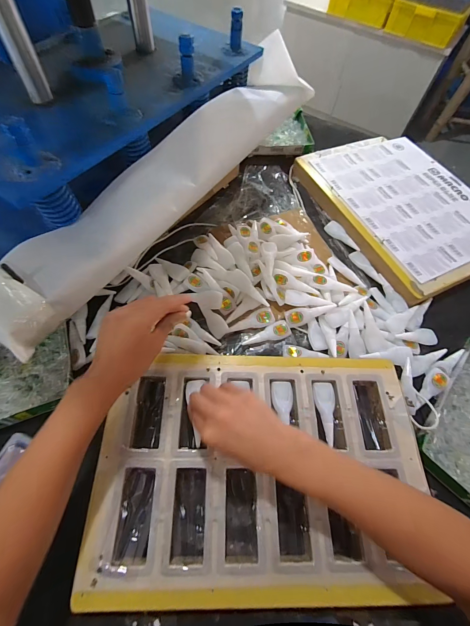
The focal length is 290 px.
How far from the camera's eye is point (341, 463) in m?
0.31

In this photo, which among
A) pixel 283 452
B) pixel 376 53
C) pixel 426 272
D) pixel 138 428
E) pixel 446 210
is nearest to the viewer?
pixel 283 452

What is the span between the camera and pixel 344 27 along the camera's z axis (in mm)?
1762

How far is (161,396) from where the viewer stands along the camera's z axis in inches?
16.01

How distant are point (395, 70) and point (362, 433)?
2370 mm

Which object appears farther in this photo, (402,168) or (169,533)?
(402,168)

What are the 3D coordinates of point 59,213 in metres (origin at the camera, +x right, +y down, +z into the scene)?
(-0.214, -0.122, 0.348)

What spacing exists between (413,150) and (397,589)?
0.85m

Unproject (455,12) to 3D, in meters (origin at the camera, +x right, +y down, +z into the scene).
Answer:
(1.156, -1.585, 1.492)

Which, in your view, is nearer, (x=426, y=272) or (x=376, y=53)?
(x=426, y=272)

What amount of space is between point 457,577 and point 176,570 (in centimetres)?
26.7

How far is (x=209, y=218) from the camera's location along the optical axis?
2.001ft

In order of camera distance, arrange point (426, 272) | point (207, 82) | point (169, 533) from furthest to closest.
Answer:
1. point (426, 272)
2. point (207, 82)
3. point (169, 533)

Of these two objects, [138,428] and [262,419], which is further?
[138,428]

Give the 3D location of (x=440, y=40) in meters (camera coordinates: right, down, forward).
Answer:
(1.157, -1.538, 1.601)

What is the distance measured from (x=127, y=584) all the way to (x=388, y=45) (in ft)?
8.55

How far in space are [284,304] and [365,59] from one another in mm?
2244

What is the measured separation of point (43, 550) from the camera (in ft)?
0.88

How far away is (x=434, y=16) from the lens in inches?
59.68

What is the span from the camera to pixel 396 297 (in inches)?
21.57

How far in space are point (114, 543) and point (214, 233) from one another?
0.49 meters

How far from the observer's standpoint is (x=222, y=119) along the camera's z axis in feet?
1.45

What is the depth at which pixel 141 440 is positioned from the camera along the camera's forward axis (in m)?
0.38
